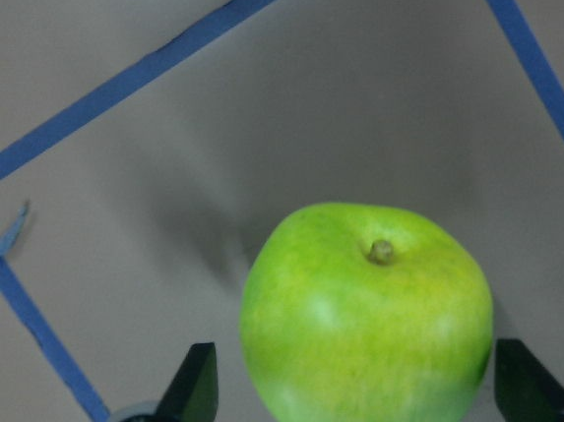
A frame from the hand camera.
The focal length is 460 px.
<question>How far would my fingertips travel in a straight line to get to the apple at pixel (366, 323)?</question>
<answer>0.024m</answer>
